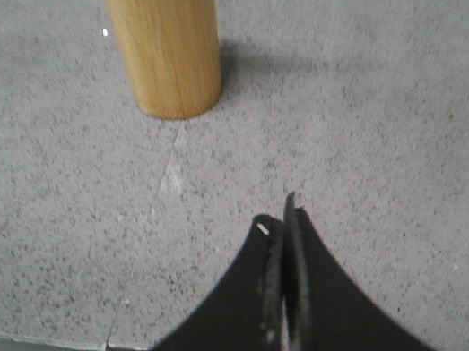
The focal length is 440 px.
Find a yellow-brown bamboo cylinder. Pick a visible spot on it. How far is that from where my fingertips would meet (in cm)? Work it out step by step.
Where the fingertips would meet: at (284, 246), depth ≈ 11.7 cm
Yellow-brown bamboo cylinder: at (163, 17), depth ≈ 30.6 cm
Ahead = object depth − fingertip depth = 30.6 − 11.7 = 18.9 cm
Right of the fingertips ≈ -7.9 cm
Down from the fingertips ≈ -10.7 cm
Straight-line distance = √(ahead² + right² + down²) = √(18.9² + (-7.9)² + (-10.7)²) = 23.1 cm
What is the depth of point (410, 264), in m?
0.307
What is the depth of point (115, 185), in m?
0.345
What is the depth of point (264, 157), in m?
0.364
